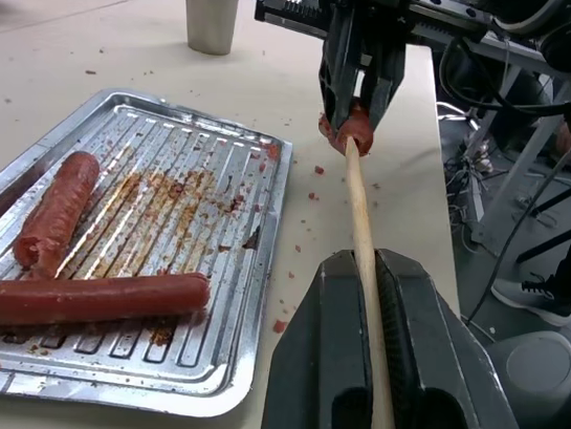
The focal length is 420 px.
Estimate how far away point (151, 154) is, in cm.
26.8
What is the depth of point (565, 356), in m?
0.349
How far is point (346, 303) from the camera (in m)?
0.071
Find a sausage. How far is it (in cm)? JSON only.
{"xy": [28, 302], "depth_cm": 15.6}
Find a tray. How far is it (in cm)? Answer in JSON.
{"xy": [187, 197], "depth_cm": 24.4}
